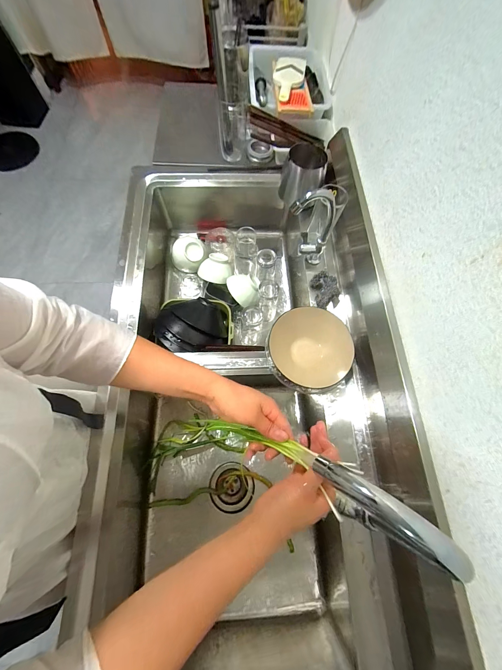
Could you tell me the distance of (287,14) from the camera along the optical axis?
0.924 metres

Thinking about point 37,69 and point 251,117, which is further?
point 37,69

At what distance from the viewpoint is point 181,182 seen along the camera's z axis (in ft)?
2.436

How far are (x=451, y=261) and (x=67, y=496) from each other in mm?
640

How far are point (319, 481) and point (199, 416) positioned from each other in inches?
18.01

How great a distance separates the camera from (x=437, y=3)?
1.280 ft

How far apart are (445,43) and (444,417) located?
54.5 cm

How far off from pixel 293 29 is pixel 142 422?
1446 millimetres

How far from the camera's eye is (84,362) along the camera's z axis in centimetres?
31.8

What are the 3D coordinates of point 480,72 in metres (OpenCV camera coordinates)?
(0.282, -0.322, 0.319)

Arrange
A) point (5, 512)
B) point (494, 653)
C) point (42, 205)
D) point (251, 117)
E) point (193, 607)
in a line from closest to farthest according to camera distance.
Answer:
point (5, 512)
point (193, 607)
point (494, 653)
point (251, 117)
point (42, 205)

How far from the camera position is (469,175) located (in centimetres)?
33.6

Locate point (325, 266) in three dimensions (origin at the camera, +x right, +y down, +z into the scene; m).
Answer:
(0.187, -0.173, 0.656)

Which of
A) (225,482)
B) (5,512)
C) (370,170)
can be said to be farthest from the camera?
(225,482)

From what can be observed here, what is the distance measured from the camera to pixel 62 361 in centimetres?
30.8

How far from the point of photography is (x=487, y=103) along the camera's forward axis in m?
0.312

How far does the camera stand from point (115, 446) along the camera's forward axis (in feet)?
1.770

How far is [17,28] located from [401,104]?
2.450 meters

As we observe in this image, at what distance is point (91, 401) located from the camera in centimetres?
51.1

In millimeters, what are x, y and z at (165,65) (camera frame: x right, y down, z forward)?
(-619, -1963, 1892)

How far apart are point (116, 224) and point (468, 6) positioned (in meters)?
1.575

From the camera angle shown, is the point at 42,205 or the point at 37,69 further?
the point at 37,69
